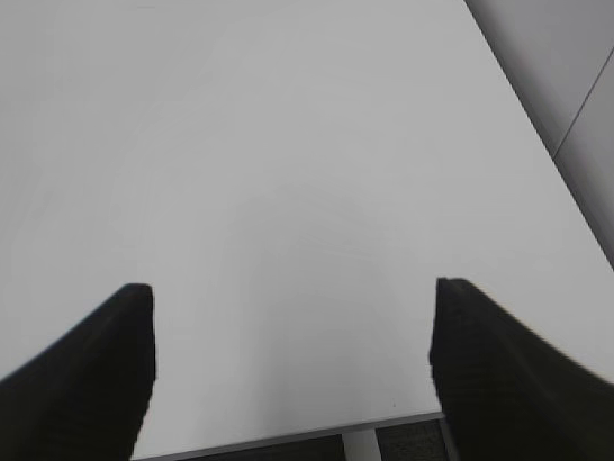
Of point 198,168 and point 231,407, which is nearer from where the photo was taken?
point 231,407

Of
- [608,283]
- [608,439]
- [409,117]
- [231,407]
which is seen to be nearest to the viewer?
[608,439]

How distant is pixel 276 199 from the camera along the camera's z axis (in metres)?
0.447

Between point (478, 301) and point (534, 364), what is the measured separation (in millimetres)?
22

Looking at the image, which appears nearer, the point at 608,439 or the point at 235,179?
the point at 608,439

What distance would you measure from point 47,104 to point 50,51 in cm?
7.5

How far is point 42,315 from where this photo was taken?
0.385m

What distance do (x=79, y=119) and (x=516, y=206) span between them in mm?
382

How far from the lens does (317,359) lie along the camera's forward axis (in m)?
0.377

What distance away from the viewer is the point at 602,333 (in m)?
0.392

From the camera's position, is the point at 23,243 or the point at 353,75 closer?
the point at 23,243

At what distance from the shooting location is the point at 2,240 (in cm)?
41.7

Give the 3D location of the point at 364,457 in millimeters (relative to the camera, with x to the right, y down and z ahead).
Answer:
(83, 326, 816)

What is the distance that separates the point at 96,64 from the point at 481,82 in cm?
37.3

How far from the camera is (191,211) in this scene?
0.437 m

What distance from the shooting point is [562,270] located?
41.8 cm

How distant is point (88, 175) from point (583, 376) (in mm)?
435

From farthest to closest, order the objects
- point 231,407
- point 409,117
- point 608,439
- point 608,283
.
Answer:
point 409,117, point 608,283, point 231,407, point 608,439

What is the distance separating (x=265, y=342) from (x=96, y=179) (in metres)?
0.199

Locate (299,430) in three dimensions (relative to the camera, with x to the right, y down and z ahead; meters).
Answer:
(-0.005, 0.125, 0.353)

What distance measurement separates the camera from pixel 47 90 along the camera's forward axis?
50.5 cm

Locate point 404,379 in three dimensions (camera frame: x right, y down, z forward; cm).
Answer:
(6.4, 9.8, 37.2)

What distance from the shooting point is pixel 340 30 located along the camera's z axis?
0.571 metres
